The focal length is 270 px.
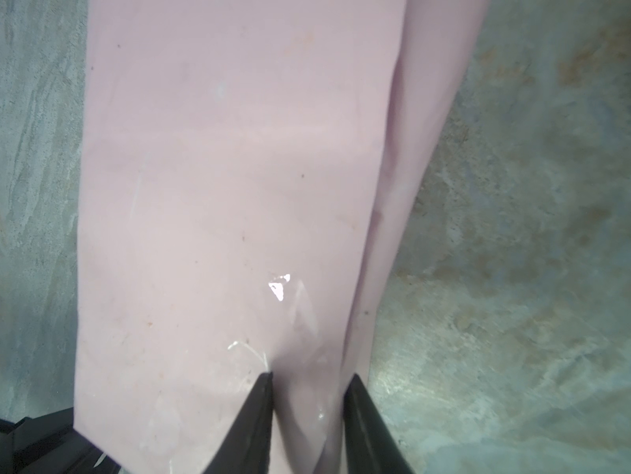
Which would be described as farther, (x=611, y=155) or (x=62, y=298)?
(x=62, y=298)

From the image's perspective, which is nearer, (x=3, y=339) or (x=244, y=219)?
(x=244, y=219)

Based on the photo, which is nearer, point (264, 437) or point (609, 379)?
point (264, 437)

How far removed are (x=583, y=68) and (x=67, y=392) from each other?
481 millimetres

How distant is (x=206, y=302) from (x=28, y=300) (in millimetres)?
362

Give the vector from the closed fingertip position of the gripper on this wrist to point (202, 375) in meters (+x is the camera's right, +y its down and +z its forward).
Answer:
(-0.040, -0.001, 0.007)

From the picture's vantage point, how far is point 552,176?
4.77 inches

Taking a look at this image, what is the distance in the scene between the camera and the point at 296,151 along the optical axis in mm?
79

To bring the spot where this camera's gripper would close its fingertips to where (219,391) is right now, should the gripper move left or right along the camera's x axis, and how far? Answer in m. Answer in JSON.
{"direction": "left", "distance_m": 0.032}

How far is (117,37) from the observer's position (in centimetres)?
10.4

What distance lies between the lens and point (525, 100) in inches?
4.82

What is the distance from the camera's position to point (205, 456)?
10.3cm

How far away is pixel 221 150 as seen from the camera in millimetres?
88

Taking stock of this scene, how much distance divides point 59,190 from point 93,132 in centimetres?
22.1

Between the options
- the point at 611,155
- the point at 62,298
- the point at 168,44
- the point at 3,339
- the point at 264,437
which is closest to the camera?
the point at 264,437

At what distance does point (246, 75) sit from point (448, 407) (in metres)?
0.174

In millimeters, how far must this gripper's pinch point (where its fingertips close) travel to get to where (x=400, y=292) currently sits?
77

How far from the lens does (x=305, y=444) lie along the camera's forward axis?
83 millimetres

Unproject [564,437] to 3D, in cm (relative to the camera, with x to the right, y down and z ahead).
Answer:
(11.7, 8.7, 12.7)

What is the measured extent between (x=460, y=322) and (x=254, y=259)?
0.371 ft

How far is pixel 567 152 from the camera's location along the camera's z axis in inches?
4.68

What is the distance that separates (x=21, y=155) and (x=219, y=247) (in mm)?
355

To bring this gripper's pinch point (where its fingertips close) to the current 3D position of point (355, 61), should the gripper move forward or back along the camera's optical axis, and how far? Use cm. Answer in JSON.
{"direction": "back", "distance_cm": 2.1}

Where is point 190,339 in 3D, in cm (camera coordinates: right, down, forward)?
(-4.9, 3.7, 10.2)

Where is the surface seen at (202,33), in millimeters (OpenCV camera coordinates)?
(-39, -65, 90)

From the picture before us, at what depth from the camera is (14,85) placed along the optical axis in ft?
0.901

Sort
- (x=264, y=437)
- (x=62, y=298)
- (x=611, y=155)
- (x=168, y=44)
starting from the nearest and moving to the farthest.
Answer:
1. (x=264, y=437)
2. (x=168, y=44)
3. (x=611, y=155)
4. (x=62, y=298)
